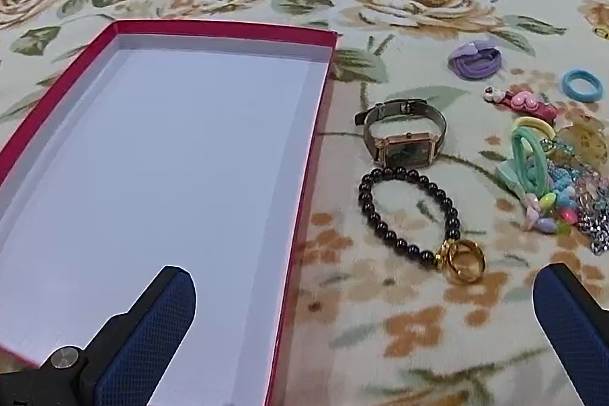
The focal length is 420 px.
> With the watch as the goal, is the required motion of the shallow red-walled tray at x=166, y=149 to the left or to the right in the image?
Right.
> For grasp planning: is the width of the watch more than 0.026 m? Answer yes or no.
Yes.
